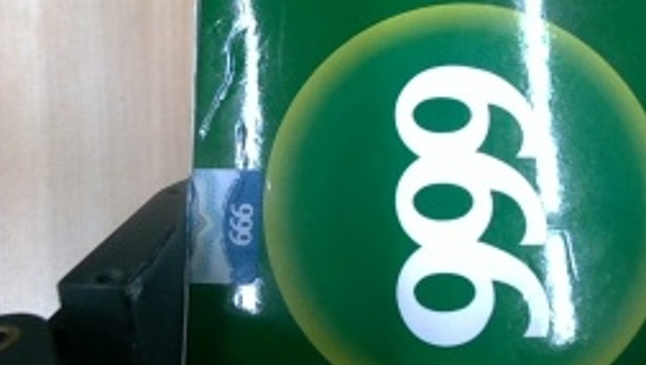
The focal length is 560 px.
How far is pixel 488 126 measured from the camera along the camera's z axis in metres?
0.076

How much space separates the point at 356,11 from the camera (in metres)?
0.079

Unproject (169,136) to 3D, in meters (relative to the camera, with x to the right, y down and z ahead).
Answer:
(-0.078, -0.024, 0.301)

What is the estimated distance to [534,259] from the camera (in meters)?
0.074

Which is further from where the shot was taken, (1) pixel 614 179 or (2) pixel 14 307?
(2) pixel 14 307

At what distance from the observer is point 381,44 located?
3.08 inches

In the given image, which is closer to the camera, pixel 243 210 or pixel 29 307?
pixel 243 210

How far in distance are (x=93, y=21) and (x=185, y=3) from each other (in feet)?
0.157

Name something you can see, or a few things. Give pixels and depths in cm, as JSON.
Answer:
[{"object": "box", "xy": [463, 200], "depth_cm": 7.6}]

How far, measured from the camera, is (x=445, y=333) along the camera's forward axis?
0.075m

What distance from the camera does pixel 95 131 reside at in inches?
11.91

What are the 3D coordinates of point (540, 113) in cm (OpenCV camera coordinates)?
(3.1, -1.0, 7.5)

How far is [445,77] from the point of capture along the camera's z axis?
0.077 meters

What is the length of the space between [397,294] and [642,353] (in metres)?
0.035

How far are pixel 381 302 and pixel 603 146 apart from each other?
38 millimetres

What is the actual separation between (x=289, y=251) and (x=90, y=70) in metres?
0.263

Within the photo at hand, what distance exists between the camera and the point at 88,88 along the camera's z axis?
30.5 centimetres
